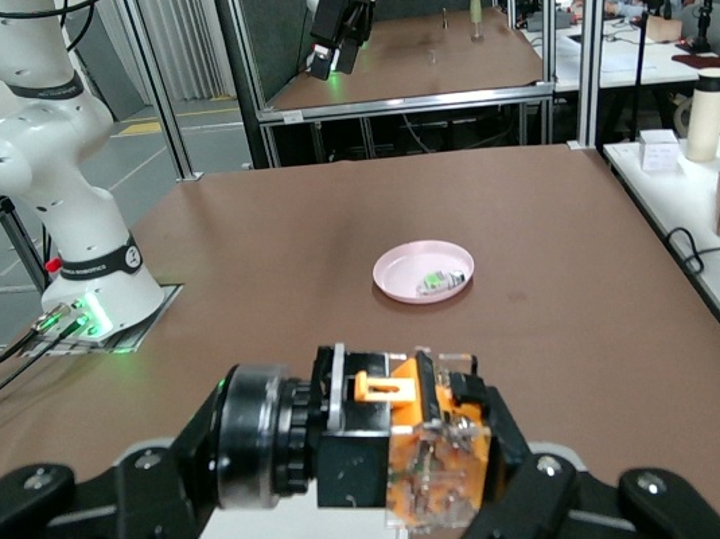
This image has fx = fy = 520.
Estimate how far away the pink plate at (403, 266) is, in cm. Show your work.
Actual span ~ 17.9 cm
Opposite edges: (373, 272), (473, 272)
Span in pixels = 473 - 373 = 100 px
Depth = focal length * actual span / span in pixels = 520 * 17.9 / 100 = 93.1 cm
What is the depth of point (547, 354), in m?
0.744
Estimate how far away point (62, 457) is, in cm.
68.5
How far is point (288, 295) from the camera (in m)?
0.951
